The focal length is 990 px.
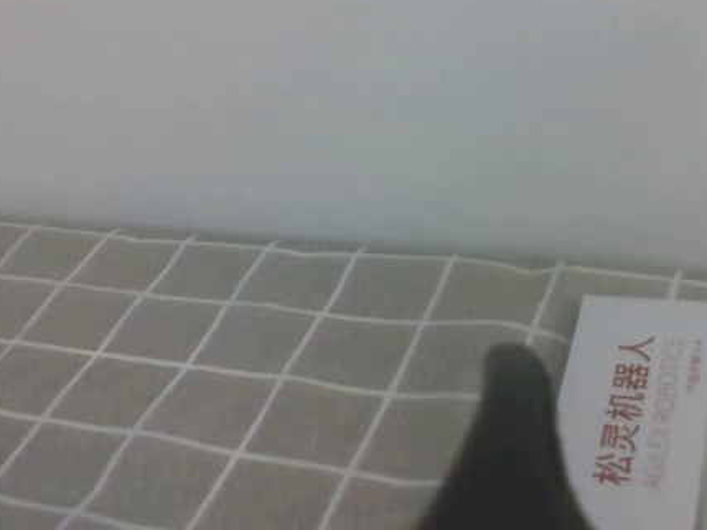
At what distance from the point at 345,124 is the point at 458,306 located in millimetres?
95

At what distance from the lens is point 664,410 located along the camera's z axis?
0.352 metres

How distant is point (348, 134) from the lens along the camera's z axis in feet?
1.451

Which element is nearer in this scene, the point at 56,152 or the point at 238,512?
the point at 238,512

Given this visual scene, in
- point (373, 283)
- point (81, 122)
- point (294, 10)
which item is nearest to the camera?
point (294, 10)

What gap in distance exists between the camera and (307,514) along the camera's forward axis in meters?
0.360

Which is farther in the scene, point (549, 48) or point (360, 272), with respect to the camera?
point (360, 272)

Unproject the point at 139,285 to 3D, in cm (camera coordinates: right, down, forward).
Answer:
(-10.5, 1.0, 49.7)

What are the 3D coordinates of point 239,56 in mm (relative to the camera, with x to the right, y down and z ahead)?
(-50, -91, 435)

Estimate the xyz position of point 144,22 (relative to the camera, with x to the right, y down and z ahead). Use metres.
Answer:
(-0.092, -0.108, 0.443)

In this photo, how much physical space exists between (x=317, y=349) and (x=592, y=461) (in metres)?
0.342

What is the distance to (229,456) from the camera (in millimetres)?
392

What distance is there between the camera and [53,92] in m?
0.497

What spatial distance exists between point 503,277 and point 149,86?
0.187 metres

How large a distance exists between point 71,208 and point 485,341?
0.264 metres

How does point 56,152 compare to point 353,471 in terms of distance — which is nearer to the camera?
point 353,471

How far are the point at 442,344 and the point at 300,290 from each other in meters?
0.084

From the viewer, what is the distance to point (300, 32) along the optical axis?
41.3cm

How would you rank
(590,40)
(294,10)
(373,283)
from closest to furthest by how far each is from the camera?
(590,40) → (294,10) → (373,283)

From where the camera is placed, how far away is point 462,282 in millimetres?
439

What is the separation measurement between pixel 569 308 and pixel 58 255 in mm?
274

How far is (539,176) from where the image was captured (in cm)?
41.8

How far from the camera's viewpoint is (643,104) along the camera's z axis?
37.6 cm
